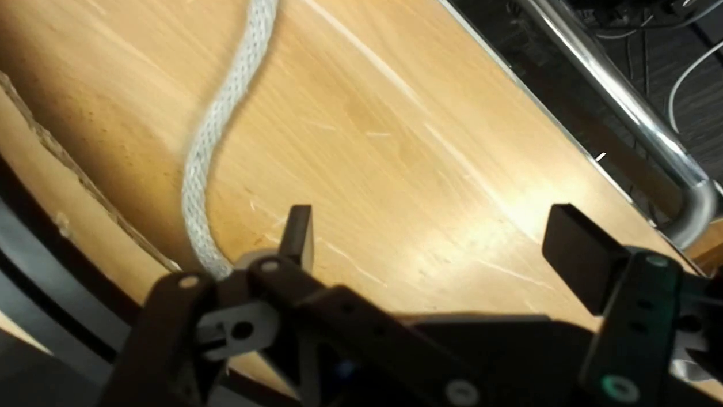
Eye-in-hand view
Measured in 3D, the distance from the point at (360, 130) to the desk at (394, 169) is 4.1 centimetres.
Measured in 3D, the distance from the point at (706, 37) to the point at (244, 278) is 51.7 centimetres.
Measured in 3D, the distance from the point at (391, 72) to the point at (303, 20) is 6.9 centimetres.
